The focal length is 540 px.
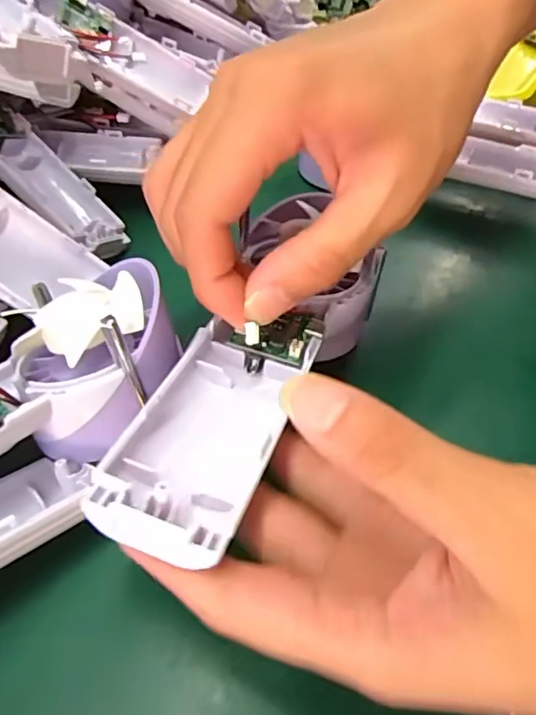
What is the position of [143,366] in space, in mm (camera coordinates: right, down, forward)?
(-42, 3, 183)

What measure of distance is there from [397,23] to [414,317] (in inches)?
7.08

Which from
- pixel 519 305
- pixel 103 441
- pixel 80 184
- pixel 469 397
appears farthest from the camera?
pixel 519 305

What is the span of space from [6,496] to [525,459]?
0.671ft

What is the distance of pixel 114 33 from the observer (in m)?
0.311

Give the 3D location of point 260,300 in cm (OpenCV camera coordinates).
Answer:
(-0.2, -1.9, 18.3)

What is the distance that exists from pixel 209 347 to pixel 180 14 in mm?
247

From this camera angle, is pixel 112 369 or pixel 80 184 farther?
pixel 80 184

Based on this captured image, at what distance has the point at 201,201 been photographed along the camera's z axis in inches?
6.53

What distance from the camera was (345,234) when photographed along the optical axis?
0.573 feet

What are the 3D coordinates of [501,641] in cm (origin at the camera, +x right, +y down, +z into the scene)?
(5.1, 6.2, 11.3)

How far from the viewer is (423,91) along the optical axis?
0.171 m

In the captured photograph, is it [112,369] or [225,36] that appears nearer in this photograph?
[112,369]

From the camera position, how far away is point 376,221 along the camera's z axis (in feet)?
0.572

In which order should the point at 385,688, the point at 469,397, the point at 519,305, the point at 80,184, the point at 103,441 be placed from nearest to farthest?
the point at 385,688 → the point at 103,441 → the point at 469,397 → the point at 80,184 → the point at 519,305

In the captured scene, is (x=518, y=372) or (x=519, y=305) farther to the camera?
(x=519, y=305)

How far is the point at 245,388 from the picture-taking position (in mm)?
197

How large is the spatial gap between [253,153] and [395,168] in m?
0.046

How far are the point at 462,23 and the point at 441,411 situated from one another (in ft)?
0.477

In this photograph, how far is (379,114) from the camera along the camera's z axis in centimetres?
16.5

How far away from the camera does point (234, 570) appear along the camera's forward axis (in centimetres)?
14.7

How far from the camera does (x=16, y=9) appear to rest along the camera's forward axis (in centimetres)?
21.8
